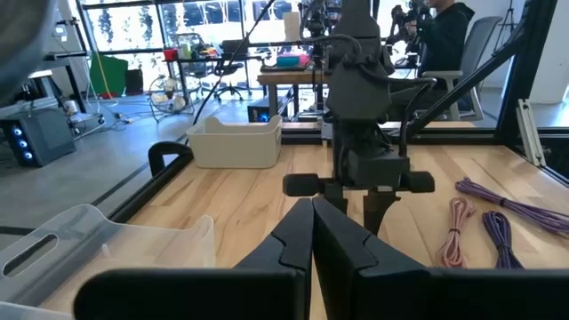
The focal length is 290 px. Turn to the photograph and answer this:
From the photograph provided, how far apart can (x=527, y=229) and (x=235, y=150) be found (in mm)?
503

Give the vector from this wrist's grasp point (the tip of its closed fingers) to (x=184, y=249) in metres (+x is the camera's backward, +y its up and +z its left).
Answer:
(-0.252, -0.089, 0.139)

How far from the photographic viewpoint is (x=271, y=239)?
7.2cm

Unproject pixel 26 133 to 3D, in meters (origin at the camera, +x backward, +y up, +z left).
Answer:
(-2.583, 0.267, 2.361)

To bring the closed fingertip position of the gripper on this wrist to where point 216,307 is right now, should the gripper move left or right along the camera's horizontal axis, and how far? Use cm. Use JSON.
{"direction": "left", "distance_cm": 1.9}

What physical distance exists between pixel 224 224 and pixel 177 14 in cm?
412.0

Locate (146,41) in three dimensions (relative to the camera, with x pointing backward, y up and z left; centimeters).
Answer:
(-391.2, 166.9, 192.2)

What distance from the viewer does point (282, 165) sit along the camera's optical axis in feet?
2.071

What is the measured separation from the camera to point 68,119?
10.903 feet

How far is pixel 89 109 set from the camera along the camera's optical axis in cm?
384.4

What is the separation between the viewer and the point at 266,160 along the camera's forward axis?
61.0cm

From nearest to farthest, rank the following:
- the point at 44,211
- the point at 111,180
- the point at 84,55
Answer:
the point at 44,211 < the point at 111,180 < the point at 84,55

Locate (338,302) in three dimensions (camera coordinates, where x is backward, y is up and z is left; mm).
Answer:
(-72, -35, -13)

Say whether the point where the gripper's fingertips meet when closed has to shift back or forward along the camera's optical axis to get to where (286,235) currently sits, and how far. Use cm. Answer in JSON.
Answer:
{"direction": "back", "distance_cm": 3.5}

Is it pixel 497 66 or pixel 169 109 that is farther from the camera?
pixel 169 109

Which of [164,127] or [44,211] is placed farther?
[164,127]

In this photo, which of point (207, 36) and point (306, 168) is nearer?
point (306, 168)

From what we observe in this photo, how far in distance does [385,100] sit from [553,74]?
4.311m

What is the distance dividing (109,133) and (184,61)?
4.214 feet

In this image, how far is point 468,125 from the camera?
74.2cm

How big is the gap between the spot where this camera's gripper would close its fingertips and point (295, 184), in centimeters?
25.6

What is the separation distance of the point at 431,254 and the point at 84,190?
8.560ft

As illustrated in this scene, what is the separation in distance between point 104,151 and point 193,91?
1367 millimetres

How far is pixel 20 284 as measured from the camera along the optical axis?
0.301m

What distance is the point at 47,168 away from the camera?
2.680 metres

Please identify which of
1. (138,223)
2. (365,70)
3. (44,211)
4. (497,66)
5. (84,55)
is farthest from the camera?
(84,55)

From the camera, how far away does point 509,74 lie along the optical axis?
24.00 inches
